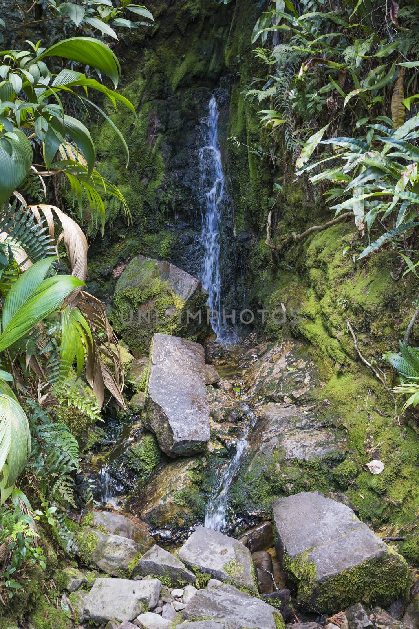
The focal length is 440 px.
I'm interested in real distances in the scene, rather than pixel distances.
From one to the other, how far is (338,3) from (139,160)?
11.8 feet

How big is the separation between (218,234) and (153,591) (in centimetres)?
506

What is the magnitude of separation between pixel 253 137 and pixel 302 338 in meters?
3.05

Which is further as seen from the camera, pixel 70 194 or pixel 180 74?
pixel 180 74

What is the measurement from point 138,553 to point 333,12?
4.61m

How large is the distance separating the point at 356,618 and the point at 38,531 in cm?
179

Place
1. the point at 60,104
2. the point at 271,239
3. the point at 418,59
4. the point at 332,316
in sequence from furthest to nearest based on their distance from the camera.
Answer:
the point at 271,239 > the point at 332,316 > the point at 418,59 > the point at 60,104

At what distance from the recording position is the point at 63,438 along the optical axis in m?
2.45

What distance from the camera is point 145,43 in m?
7.14

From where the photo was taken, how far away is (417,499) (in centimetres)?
307

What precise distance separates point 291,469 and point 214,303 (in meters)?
3.32

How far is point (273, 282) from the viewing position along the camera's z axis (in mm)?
5469

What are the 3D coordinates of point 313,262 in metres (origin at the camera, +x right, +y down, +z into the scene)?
(1.08, -0.53, 4.58)

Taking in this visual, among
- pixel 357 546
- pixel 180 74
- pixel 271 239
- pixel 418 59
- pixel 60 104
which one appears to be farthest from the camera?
pixel 180 74

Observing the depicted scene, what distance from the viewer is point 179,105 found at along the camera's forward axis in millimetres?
7230

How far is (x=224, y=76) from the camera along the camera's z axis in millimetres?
7332

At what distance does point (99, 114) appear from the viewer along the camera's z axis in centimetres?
698

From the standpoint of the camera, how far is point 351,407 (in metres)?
3.68

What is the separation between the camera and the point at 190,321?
5633mm

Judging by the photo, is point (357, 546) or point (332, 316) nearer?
point (357, 546)

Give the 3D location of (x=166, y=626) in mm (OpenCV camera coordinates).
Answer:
(-214, 1555, 2205)

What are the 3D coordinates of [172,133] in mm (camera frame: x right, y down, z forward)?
(-591, -2889, 7074)

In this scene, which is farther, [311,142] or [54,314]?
[311,142]
